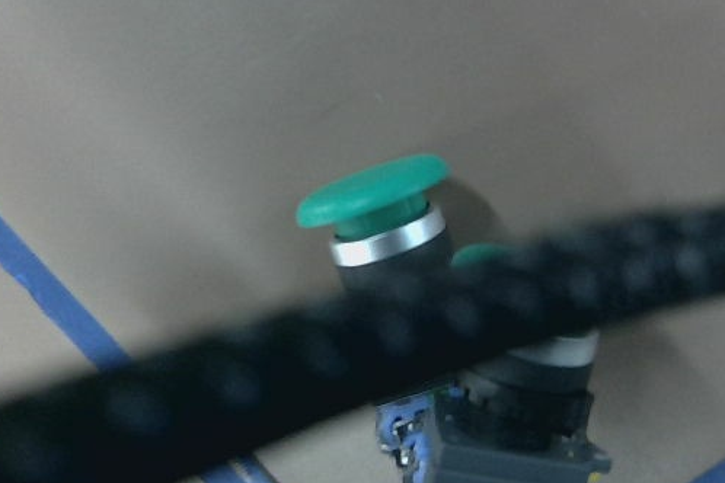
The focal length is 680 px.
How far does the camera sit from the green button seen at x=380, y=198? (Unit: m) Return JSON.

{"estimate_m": 0.158}

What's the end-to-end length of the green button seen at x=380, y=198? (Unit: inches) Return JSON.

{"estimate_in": 1.5}

